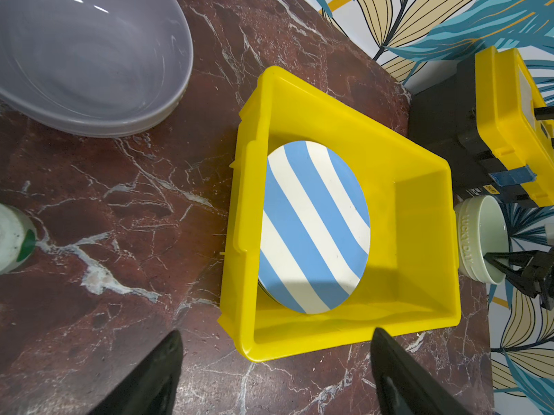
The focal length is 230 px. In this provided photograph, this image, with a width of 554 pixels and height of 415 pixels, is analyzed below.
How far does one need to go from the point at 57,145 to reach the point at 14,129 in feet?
0.096

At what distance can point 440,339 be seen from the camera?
0.497m

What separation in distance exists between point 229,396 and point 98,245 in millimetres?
203

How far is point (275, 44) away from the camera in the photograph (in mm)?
356

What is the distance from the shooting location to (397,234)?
447 mm

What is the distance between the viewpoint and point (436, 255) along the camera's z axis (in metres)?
0.384

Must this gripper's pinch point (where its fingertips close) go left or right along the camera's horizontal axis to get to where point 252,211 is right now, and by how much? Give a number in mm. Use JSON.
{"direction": "left", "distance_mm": 20}

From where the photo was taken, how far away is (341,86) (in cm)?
42.5

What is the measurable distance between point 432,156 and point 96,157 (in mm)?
446

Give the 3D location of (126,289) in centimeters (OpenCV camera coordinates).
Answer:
(-14.3, 7.3, 22.2)

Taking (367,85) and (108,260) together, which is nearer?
(108,260)

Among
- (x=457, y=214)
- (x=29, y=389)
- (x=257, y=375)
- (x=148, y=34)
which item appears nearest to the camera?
(x=29, y=389)

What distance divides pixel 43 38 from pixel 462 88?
603 mm

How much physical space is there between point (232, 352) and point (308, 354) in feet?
0.371

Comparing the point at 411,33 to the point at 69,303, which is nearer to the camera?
the point at 69,303

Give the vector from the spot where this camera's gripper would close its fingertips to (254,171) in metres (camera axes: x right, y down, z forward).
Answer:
(-0.018, -0.079, 0.103)

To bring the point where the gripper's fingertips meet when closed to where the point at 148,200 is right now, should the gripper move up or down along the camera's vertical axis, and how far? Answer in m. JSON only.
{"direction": "up", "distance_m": 0.057}

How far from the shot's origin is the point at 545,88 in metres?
0.542

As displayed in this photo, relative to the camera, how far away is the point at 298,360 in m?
0.312

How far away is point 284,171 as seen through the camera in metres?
0.286

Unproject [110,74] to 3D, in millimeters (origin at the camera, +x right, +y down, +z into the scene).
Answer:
(-166, -124, 232)

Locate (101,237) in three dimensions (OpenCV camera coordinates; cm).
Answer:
(-16.3, 2.6, 21.7)

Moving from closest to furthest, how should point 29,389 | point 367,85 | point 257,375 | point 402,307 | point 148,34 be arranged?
point 29,389
point 148,34
point 257,375
point 402,307
point 367,85

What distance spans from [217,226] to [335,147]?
20.0 centimetres

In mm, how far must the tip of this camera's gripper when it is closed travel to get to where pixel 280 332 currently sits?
129

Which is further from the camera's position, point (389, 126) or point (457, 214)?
point (389, 126)

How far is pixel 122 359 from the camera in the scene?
0.702 feet
